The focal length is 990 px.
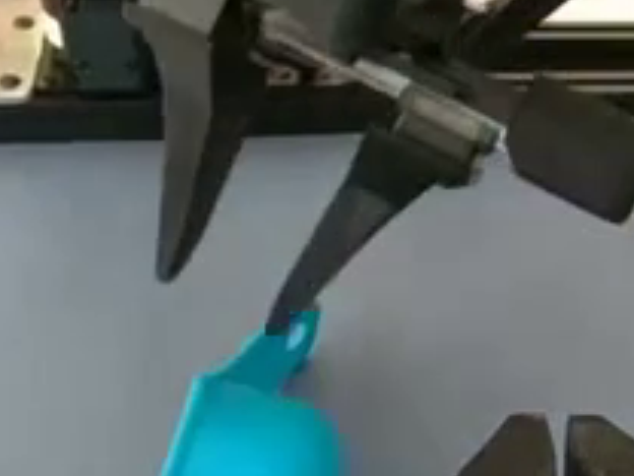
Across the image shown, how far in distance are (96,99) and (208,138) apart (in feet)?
0.616

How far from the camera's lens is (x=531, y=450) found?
92mm

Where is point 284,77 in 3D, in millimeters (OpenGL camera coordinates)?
(-12, 71, -450)

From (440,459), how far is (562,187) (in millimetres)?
114

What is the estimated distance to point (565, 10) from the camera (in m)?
0.543

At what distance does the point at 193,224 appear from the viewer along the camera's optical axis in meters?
0.294

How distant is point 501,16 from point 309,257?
213 millimetres

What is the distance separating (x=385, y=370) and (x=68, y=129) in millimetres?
188

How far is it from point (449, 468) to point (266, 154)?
185 mm

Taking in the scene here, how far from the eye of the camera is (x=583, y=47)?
50.3 cm

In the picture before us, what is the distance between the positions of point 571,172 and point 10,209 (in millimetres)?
253

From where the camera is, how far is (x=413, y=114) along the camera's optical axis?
0.259m

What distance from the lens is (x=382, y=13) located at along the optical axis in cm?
22.0

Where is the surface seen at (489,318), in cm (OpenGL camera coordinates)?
(6.6, -3.1, -37.2)

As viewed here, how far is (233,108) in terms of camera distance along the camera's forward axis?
28.0 cm

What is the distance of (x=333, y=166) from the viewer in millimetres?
444

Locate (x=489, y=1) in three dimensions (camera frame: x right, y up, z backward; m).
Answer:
(0.079, 0.107, -0.446)

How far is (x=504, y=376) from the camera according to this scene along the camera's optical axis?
348 millimetres
